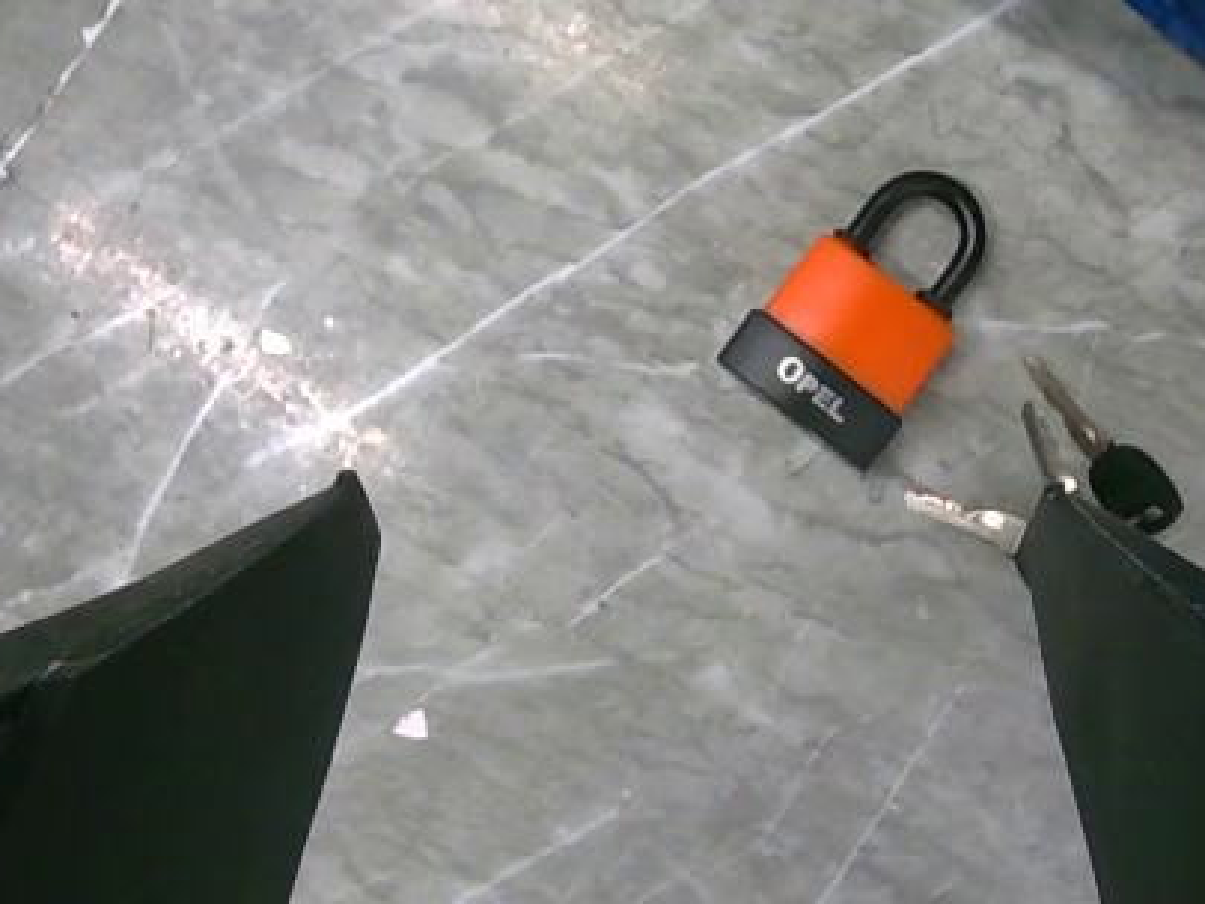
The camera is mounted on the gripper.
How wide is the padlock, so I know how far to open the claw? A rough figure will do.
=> 4 cm
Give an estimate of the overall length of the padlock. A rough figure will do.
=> 7 cm
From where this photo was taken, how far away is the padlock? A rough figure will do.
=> 28 cm
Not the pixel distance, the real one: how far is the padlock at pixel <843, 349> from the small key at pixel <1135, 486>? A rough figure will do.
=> 8 cm
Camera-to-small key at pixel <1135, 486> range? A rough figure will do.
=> 29 cm
